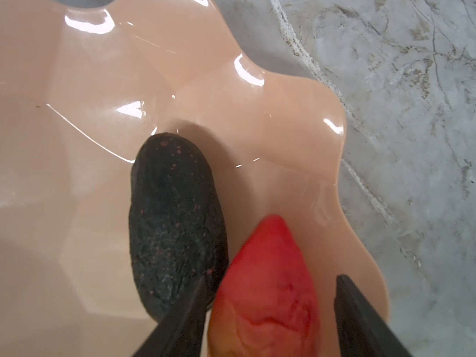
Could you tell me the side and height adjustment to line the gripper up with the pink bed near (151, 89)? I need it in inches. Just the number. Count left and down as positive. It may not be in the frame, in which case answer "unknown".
unknown
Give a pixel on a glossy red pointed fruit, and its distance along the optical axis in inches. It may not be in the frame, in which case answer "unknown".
(268, 295), 3.7 inches
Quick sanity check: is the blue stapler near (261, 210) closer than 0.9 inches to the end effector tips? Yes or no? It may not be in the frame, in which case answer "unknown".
unknown
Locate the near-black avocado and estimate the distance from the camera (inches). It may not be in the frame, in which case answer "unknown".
(175, 229), 4.3 inches
